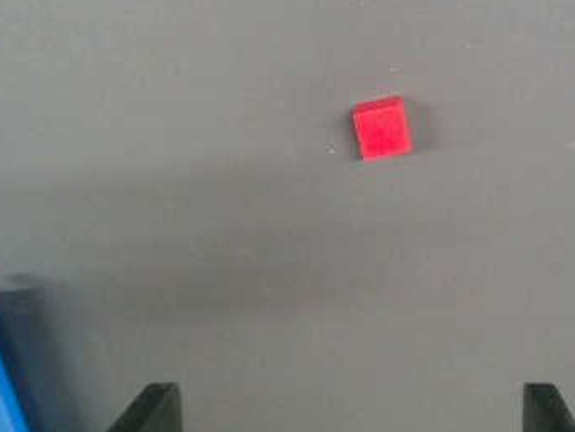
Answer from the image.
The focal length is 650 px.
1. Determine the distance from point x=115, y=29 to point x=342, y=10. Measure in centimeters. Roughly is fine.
17
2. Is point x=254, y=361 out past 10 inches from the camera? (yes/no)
yes
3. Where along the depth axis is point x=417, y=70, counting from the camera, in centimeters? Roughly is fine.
48
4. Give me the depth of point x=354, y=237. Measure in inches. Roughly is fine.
21
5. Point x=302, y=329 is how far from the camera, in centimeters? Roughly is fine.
56
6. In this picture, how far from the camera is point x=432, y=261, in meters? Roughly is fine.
0.52
